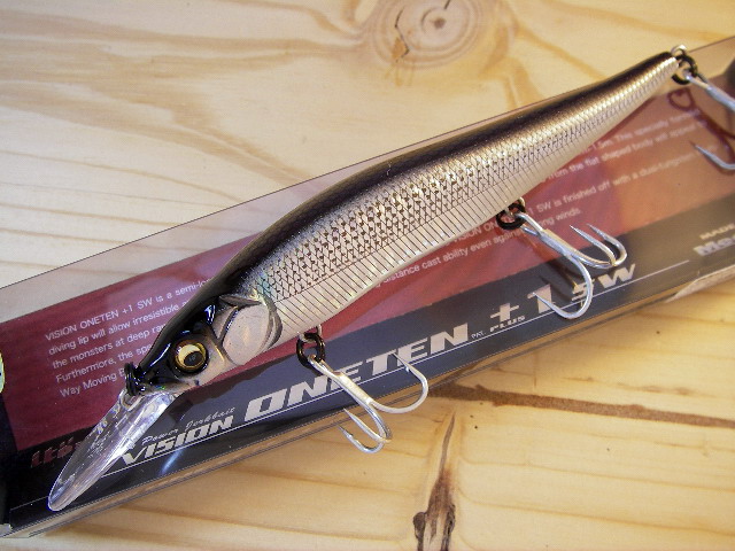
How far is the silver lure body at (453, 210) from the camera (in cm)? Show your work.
Edges: (272, 304), (671, 58)
Physical span: about 8.1 cm
Span in the image = sqrt((671 - 272)^2 + (304 - 58)^2) = 469 px
Focal length: about 940 px
Depth = focal length * physical span / span in the image = 940 * 8.1 / 469 = 16.2 cm
